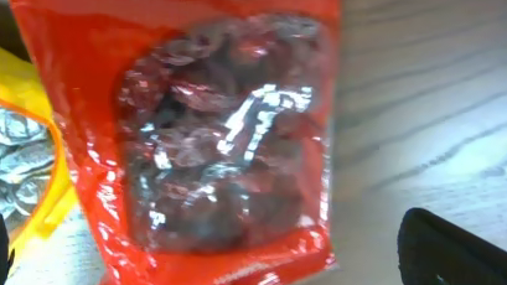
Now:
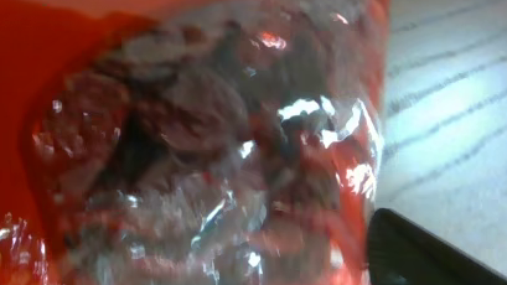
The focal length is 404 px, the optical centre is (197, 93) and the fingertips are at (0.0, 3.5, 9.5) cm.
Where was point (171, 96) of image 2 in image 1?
[191, 76]
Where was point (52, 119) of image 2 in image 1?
[126, 84]
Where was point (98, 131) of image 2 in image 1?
[149, 93]
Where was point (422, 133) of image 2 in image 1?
[399, 135]
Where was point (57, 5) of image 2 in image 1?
[133, 21]
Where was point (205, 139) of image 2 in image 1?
[210, 104]
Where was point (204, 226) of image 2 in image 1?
[208, 163]
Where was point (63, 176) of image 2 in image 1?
[129, 119]
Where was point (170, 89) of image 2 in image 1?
[190, 72]
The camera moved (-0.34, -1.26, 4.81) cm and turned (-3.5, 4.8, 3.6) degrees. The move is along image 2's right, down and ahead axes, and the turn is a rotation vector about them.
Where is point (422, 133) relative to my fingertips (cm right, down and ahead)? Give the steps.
In image 1: (399, 135)
Lens distortion: small
With the camera's turn undone = (399, 135) rotated by (3.5, -4.8, -3.6) degrees = (359, 98)
Parallax in x = 359 - 422 = -63 px
Pixels from centre = 359 - 197 = 162 px
Depth = (focal length × move right - pixels from centre × move ahead) / parallax = (404 × (-0.34) - 162 × 4.81) / (-63) = (-137.36 - 779.22) / (-63) = -916.58 / (-63) = 14.5 cm
Right of the camera = (x - centre x) × depth / focal length = (422 - 197) × 14.5 / 404 = 8.1 cm
Down from the camera = (y - centre y) × depth / focal length = (133 - 93) × 14.5 / 404 = 1.4 cm
Offset = (right, down, depth) - fingertips = (8.1, 1.4, 14.5) - (0.0, 3.5, 9.5) = (8.1, -2.1, 5.0) cm
Is that point where the fingertips would close? no
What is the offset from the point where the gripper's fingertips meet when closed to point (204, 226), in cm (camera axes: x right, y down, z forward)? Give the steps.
In image 1: (208, 163)
Lens distortion: small
With the camera's turn undone = (208, 163) rotated by (3.5, -4.8, -3.6) degrees = (178, 138)
Parallax in y = 138 - 226 = -88 px
Pixels from centre = 138 - 93 = 45 px
Depth = (focal length × move down - pixels from centre × move ahead) / parallax = (404 × (-1.26) - 45 × 4.81) / (-88) = (-509.04 - 216.45) / (-88) = -725.49 / (-88) = 8.2 cm
Right of the camera = (x - centre x) × depth / focal length = (204 - 197) × 8.2 / 404 = 0.1 cm
Down from the camera = (y - centre y) × depth / focal length = (226 - 93) × 8.2 / 404 = 2.7 cm
Offset = (right, down, depth) - fingertips = (0.1, 2.7, 8.2) - (0.0, 3.5, 9.5) = (0.1, -0.8, -1.3) cm
Is that point where the fingertips would close? maybe
